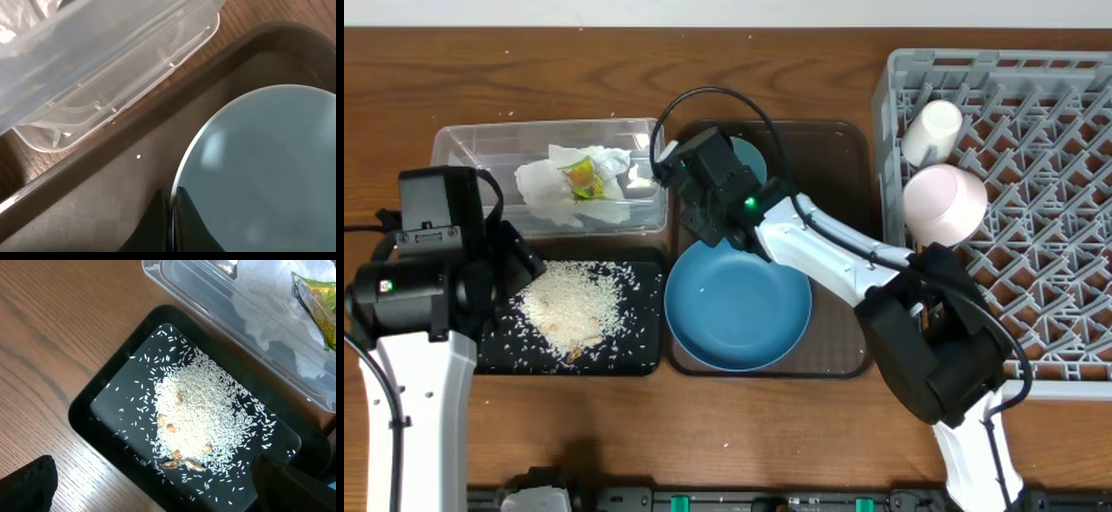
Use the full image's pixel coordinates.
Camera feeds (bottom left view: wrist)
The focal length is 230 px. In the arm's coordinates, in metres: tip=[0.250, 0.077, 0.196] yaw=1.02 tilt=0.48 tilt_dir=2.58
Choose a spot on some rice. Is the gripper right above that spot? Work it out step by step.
Rice: at (190, 443)
Spot straight below the gripper: (151, 415)
Gap right in the picture ≈ 0.053 m
Gap up in the picture ≈ -0.036 m
Picture right, in the arm's axes = (cos(yaw), sin(yaw)) = (cos(1.02), sin(1.02)) = (0.523, 0.852)
Picture up, in the arm's axes = (-sin(yaw), cos(yaw)) = (-0.852, 0.523)
Move = gap right × picture right + gap up × picture up = 0.053 × (0.523, 0.852) + (-0.036) × (-0.852, 0.523) = (0.058, 0.026) m
Goal = tip + move = (0.250, 0.077) + (0.058, 0.026) = (0.308, 0.103) m
Length of the move = √(0.058² + 0.026²) = 0.064 m
Lined up (within 0.02 m)? 0.064 ≥ 0.02, so no
